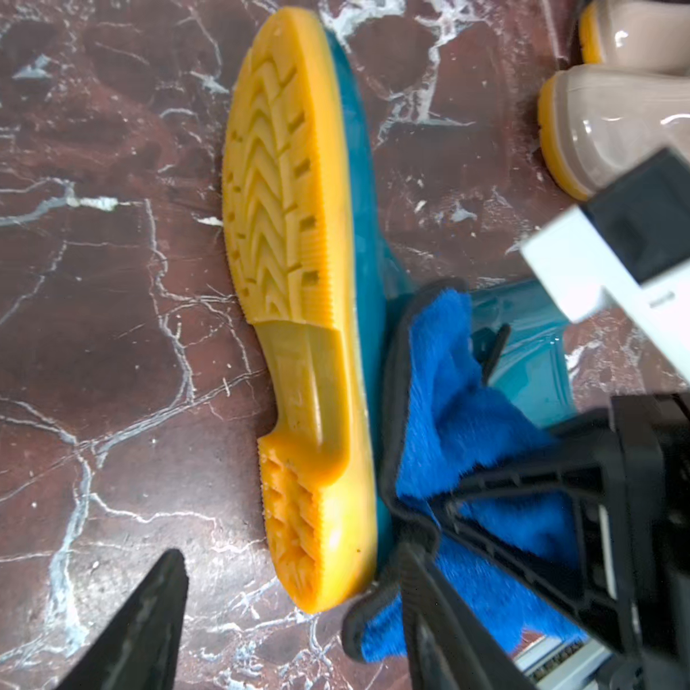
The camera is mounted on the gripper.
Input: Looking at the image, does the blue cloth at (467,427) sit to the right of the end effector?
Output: yes
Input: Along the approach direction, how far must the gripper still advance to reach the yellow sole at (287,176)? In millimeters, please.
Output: ~94 mm
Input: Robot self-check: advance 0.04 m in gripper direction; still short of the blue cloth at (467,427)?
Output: yes
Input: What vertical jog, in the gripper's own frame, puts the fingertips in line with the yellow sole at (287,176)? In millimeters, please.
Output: up: 75 mm
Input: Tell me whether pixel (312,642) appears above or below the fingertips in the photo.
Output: below
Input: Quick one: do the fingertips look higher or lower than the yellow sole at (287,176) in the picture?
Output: lower
